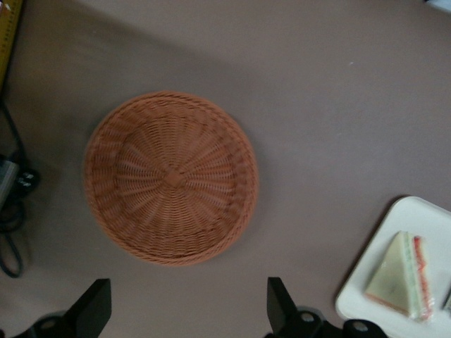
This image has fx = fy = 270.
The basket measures 11.4 inches across.
